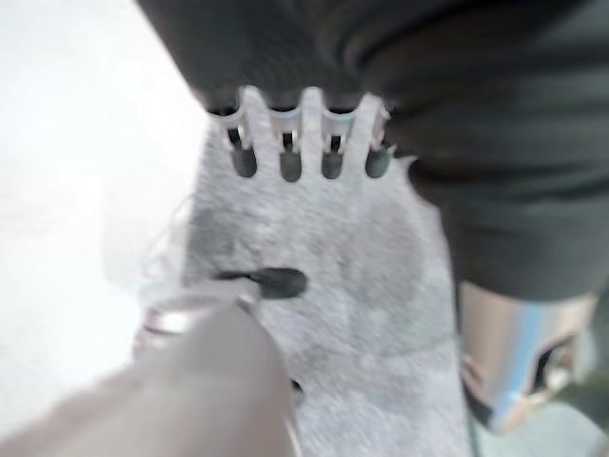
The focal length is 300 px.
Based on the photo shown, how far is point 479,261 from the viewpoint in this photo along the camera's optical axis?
2.42 inches

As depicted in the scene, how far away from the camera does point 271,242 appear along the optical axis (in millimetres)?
643

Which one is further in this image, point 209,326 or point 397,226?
point 397,226

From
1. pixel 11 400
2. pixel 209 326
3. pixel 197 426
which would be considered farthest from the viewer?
pixel 11 400

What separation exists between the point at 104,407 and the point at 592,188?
0.172 metres

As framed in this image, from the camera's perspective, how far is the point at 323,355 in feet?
2.179

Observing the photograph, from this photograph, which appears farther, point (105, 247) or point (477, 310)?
point (105, 247)

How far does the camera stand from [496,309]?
0.208 ft

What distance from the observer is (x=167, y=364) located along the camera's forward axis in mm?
164

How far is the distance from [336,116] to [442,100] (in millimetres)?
75

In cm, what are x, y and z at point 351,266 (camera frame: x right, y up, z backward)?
(9.1, -4.6, -67.2)

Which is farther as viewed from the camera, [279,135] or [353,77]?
[279,135]

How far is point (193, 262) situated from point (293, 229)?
219 mm

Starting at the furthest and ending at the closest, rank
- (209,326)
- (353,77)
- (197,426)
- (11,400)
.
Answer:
(11,400) > (209,326) > (197,426) > (353,77)

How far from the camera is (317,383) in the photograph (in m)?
0.663

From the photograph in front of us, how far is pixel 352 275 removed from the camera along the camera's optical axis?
0.673 meters

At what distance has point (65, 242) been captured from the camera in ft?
1.899

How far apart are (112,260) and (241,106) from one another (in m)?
0.616

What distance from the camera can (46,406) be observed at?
1.898ft

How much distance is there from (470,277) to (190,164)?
0.644 metres

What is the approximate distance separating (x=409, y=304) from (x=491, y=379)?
664mm

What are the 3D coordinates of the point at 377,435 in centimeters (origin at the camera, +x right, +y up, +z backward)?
(15.1, -43.5, -69.1)

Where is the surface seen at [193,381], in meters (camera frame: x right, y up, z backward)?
(-0.061, -0.070, -0.156)
